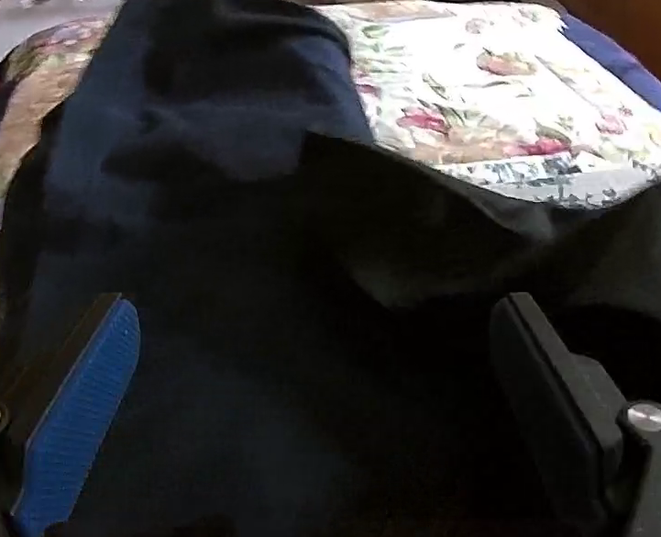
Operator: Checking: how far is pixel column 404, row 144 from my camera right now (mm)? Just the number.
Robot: 829
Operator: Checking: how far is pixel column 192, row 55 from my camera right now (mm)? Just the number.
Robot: 248
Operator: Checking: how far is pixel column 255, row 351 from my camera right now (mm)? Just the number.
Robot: 180
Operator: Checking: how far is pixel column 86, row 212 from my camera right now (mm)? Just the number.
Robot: 203
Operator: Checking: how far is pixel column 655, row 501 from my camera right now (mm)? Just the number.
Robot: 60
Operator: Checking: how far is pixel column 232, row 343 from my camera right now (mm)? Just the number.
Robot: 180
